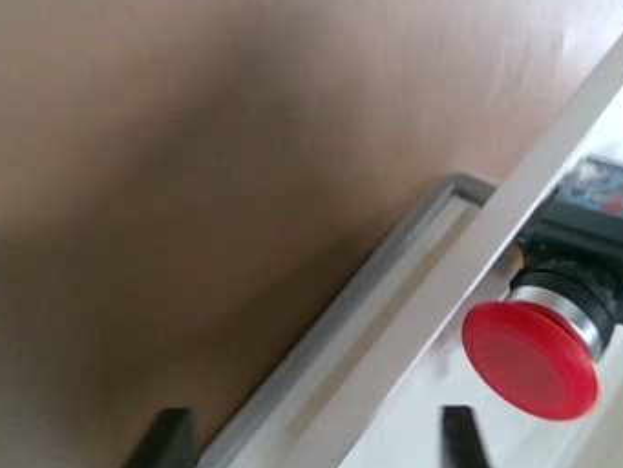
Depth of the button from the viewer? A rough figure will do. 20 centimetres
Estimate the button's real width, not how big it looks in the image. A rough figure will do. 4 centimetres
